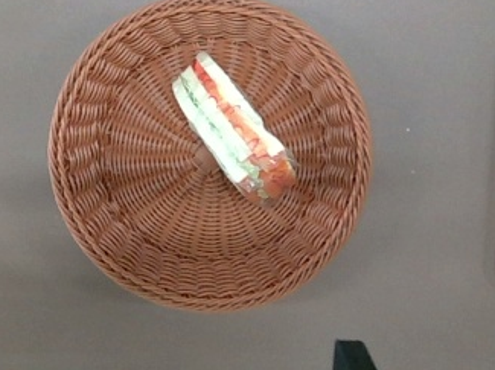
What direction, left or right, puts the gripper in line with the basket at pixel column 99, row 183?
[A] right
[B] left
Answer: B
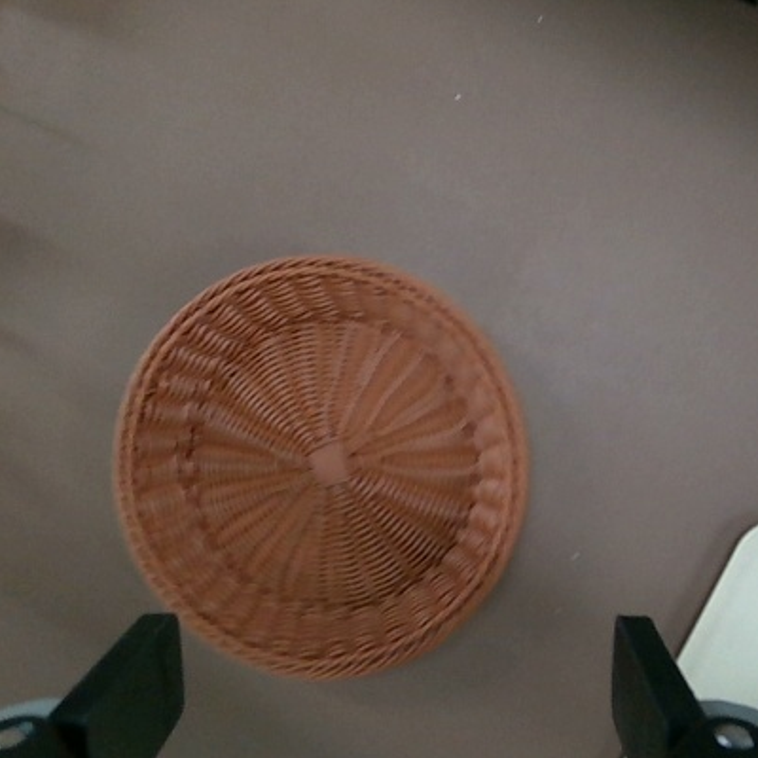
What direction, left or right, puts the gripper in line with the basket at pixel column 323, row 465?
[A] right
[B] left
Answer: B
